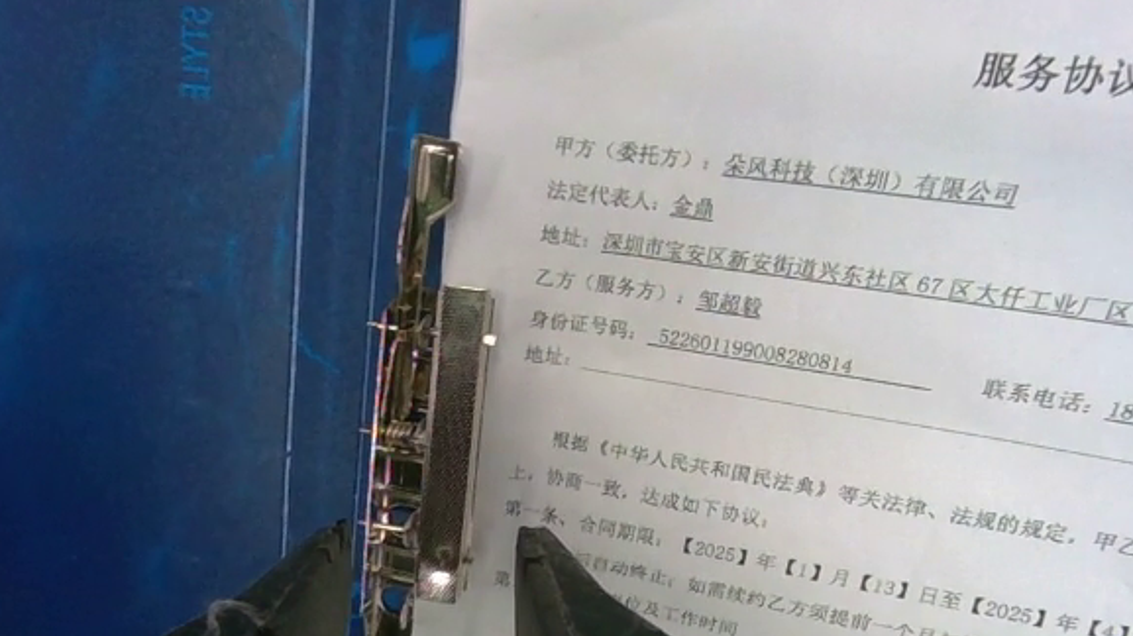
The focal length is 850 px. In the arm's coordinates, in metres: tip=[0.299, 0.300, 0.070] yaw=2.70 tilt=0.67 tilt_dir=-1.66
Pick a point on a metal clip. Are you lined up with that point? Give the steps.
Metal clip: at (436, 320)
Spot straight below the gripper: (497, 465)
Error right in the picture ≈ -0.013 m
Error up in the picture ≈ 0.034 m
Picture right, in the arm's axes = (cos(yaw), sin(yaw)) = (cos(2.70), sin(2.70)) = (-0.904, 0.427)
Picture up, in the arm's axes = (-sin(yaw), cos(yaw)) = (-0.427, -0.904)
Move = error right · picture right + error up · picture up = -0.013 · (-0.904, 0.427) + 0.034 · (-0.427, -0.904) = (-0.003, -0.036) m
New position = tip + move = (0.299, 0.300) + (-0.003, -0.036) = (0.296, 0.264) m
Distance to move = √((-0.003)² + (-0.036)²) = 0.036 m
Lined up (within 0.02 m)? 0.036 ≥ 0.02, so no
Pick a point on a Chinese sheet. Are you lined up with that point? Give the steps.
Chinese sheet: at (876, 220)
Spot straight below the gripper: (497, 465)
Error right in the picture ≈ 0.076 m
Error up in the picture ≈ 0.055 m
Picture right, in the arm's axes = (cos(yaw), sin(yaw)) = (cos(2.70), sin(2.70)) = (-0.904, 0.427)
Picture up, in the arm's axes = (-sin(yaw), cos(yaw)) = (-0.427, -0.904)
Move = error right · picture right + error up · picture up = 0.076 · (-0.904, 0.427) + 0.055 · (-0.427, -0.904) = (-0.092, -0.017) m
New position = tip + move = (0.299, 0.300) + (-0.092, -0.017) = (0.207, 0.283) m
Distance to move = √((-0.092)² + (-0.017)²) = 0.094 m
Lined up (within 0.02 m)? 0.094 ≥ 0.02, so no
